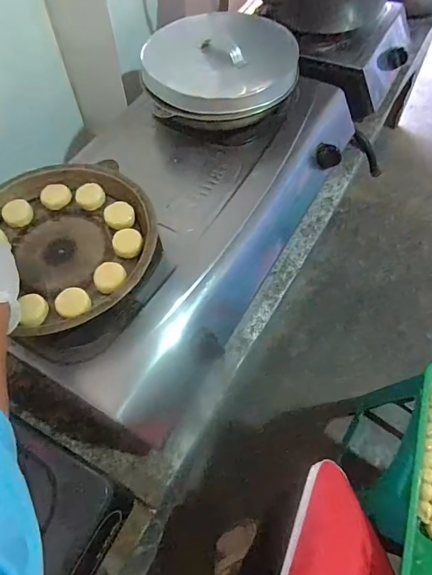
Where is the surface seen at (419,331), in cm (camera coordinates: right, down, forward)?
(56.9, 12.3, 107.8)

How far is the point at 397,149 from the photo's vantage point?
1.332 metres

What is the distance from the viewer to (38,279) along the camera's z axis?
0.504 meters

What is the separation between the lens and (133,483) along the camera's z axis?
0.519 meters

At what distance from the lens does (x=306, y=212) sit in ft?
2.357

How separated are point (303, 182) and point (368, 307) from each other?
1.854 feet

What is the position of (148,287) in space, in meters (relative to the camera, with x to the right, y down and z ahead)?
(-0.094, 0.001, 0.542)

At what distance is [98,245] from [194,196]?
0.567 ft

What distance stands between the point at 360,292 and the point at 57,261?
0.885 m

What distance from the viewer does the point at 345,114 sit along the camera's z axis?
752 mm

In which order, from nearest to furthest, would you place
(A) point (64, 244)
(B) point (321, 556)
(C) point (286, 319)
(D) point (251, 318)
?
(B) point (321, 556), (A) point (64, 244), (D) point (251, 318), (C) point (286, 319)

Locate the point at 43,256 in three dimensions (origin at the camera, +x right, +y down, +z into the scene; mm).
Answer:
(-228, -41, 518)

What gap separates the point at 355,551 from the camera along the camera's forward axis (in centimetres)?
44.8

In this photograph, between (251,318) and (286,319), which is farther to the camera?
(286,319)

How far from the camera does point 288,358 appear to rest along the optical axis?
42.46 inches

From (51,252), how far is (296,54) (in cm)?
49.4

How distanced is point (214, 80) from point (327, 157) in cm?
22.7

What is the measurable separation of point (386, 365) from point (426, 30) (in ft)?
2.982

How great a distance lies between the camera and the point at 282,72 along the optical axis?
634 millimetres

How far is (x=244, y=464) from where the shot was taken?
0.958 meters

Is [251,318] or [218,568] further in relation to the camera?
[218,568]

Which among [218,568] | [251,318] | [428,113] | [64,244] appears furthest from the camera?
[428,113]
